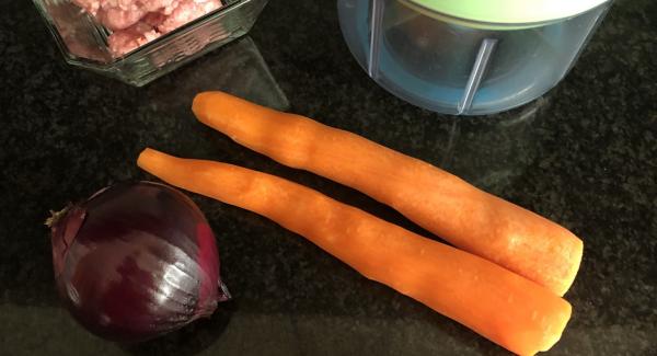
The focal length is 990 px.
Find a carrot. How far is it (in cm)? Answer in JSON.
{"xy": [406, 187], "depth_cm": 44.8}
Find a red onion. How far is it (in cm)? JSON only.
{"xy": [136, 261], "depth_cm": 40.9}
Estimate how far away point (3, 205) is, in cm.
47.8
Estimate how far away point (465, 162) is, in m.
0.484
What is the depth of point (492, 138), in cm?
49.2
